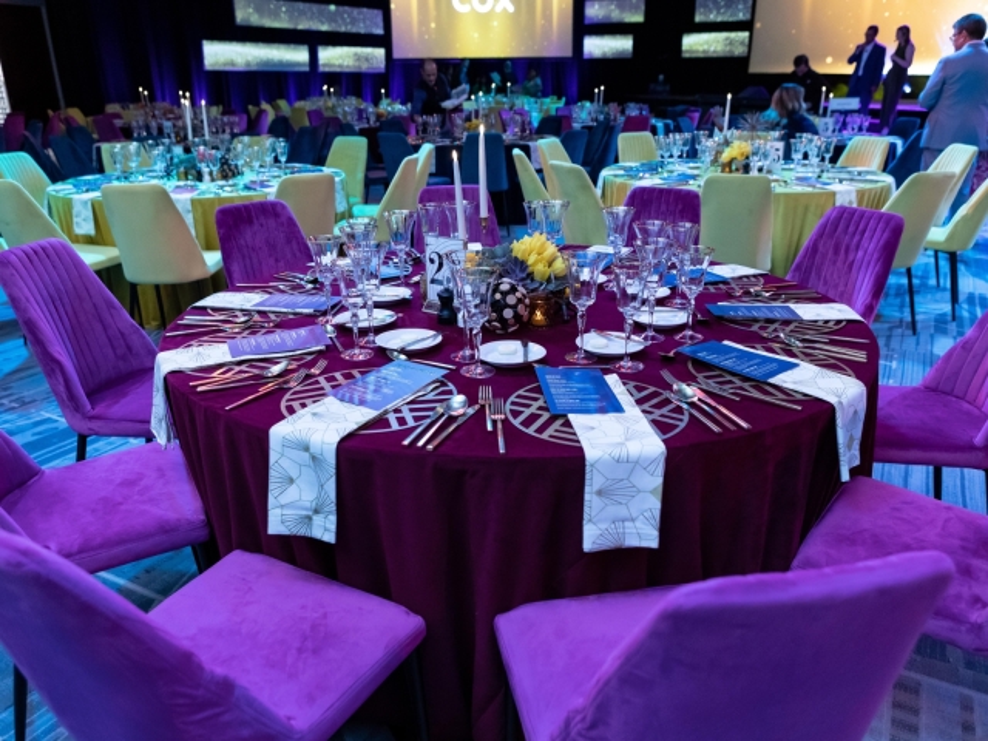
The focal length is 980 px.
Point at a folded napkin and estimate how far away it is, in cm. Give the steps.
Position in the image: (621, 476)
Edge pixels: (615, 375), (624, 547)
Apparent size = sqrt((624 - 615)^2 + (547 - 375)^2) = 172 px
Physical size: about 32.8 cm
Distance from the camera = focal length * physical size / apparent size = 980 * 32.8 / 172 = 186.9 cm
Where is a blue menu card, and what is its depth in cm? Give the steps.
Position in the image: (738, 360)
Edge pixels: (680, 348), (798, 366)
Apparent size = sqrt((798 - 680)^2 + (366 - 348)^2) = 119 px
Physical size: about 27.1 cm
Distance from the camera = focal length * physical size / apparent size = 980 * 27.1 / 119 = 223.2 cm
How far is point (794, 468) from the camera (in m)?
2.018
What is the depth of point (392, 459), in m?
1.888
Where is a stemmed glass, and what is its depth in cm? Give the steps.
Position in the image: (582, 294)
Edge pixels: (581, 365), (584, 252)
Apparent size = sqrt((584 - 581)^2 + (365 - 252)^2) = 113 px
Physical size: about 25.2 cm
Distance from the camera = focal length * physical size / apparent size = 980 * 25.2 / 113 = 218.5 cm
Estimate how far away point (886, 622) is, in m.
1.369
